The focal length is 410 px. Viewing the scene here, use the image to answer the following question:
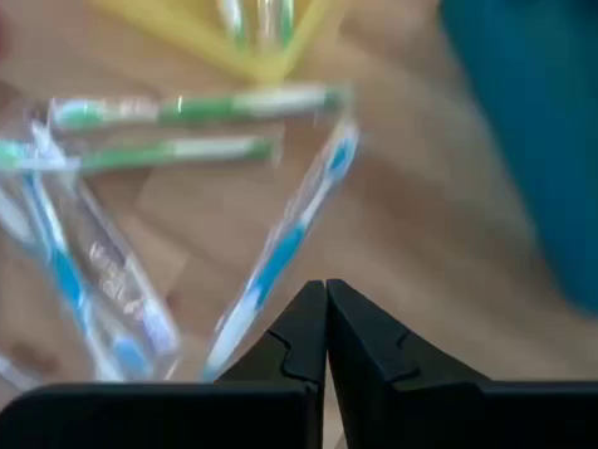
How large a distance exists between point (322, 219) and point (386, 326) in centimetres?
18.9

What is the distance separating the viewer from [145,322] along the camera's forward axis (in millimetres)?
254

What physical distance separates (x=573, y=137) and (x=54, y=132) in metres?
0.302

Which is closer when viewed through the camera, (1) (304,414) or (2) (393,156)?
(1) (304,414)

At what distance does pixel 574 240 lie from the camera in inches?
9.21

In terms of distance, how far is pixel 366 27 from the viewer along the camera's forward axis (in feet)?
0.886

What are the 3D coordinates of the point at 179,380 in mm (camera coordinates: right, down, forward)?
(-77, 100, 258)

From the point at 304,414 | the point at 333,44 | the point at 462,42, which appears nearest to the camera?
the point at 304,414

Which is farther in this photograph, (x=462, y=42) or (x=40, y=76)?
(x=40, y=76)

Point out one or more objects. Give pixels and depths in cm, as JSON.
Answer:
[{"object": "blue toothbrush", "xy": [284, 254], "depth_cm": 26.0}]

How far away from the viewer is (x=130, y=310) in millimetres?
259

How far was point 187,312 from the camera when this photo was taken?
26.1 cm

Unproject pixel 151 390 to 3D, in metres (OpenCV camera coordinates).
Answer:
(-0.013, 0.014, 0.034)

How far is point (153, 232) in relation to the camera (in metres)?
0.264

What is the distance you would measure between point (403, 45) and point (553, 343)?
8.43 inches

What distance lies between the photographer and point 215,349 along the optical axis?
0.258 meters

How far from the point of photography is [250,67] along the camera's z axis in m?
0.265
